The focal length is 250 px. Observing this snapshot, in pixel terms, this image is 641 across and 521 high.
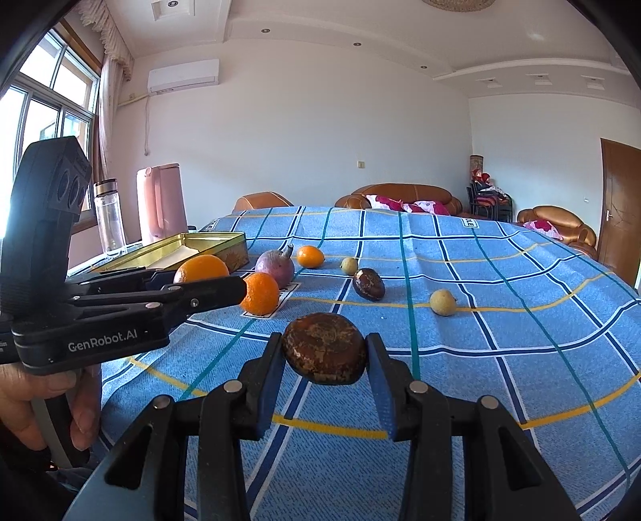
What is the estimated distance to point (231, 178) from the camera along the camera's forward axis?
234.1 cm

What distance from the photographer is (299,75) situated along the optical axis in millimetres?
2165

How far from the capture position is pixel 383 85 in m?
2.571

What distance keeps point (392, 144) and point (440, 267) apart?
10.559 ft

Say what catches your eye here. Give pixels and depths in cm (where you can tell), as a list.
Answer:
- tin (208, 251)
- pink jug (160, 206): 47.2 cm
- glass bottle (109, 217)
- brown wrinkled fruit (325, 349): 10.1 cm

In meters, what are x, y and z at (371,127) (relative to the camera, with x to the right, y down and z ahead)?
(0.631, -1.926, 2.739)

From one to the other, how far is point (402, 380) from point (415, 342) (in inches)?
4.86

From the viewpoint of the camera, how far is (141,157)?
1.825 meters

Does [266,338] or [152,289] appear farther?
[266,338]

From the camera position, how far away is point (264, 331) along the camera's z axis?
8.72 inches

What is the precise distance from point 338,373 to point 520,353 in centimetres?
17.7

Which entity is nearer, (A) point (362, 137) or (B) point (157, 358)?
(B) point (157, 358)

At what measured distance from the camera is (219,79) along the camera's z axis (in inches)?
72.64

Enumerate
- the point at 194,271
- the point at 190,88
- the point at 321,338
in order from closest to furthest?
the point at 321,338 < the point at 194,271 < the point at 190,88

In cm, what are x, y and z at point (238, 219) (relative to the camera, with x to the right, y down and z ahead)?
(-21.5, -14.2, 58.3)

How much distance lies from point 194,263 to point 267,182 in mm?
2630

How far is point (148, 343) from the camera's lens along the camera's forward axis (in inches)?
3.05

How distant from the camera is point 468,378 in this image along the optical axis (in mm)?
144
